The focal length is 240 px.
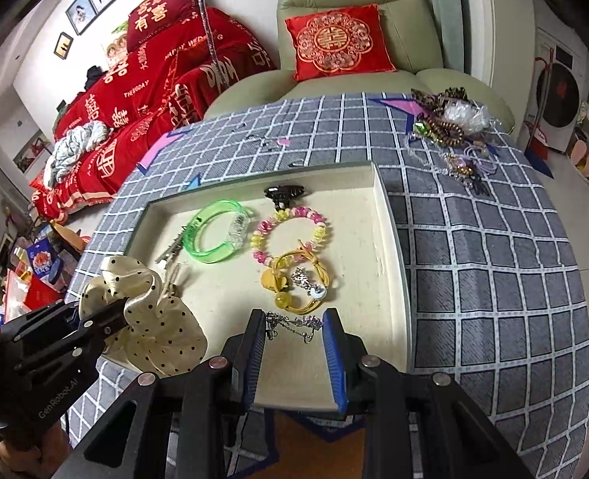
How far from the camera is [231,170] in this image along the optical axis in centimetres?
32.8

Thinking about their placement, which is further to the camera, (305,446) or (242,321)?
(242,321)

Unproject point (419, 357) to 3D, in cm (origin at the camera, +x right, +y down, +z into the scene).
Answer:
(9.2, 8.4, 14.4)

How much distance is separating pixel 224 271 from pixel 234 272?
11 mm

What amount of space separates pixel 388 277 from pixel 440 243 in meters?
0.063

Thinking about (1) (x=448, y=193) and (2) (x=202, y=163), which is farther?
(2) (x=202, y=163)

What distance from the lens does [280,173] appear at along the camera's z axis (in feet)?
0.805

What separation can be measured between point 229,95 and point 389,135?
2.149ft

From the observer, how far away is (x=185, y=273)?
23.6cm

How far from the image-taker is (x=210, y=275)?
225 mm

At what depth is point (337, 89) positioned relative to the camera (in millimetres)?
687

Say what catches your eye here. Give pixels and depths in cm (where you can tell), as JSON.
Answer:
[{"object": "thin silver chain", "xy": [293, 323]}, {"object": "grey grid-patterned cloth", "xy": [495, 263], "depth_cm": 16.4}]

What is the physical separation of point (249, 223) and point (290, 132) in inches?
7.24

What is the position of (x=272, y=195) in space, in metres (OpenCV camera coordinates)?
(-0.023, -0.047, 0.257)

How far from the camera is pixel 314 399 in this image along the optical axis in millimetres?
144

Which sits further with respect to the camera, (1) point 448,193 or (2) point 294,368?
(1) point 448,193

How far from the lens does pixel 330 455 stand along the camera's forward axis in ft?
0.382

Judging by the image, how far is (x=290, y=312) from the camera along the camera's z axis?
7.33 inches
